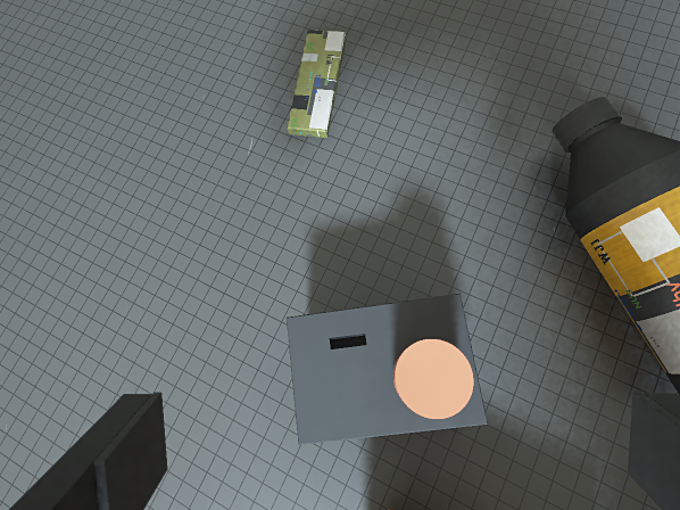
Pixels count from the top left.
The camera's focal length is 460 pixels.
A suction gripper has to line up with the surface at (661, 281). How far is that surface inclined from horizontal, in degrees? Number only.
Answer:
52
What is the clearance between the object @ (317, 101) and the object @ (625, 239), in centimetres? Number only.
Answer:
13.0
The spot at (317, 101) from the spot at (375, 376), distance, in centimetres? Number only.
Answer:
18.1
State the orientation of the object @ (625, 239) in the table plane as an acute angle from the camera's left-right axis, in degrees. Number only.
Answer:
67
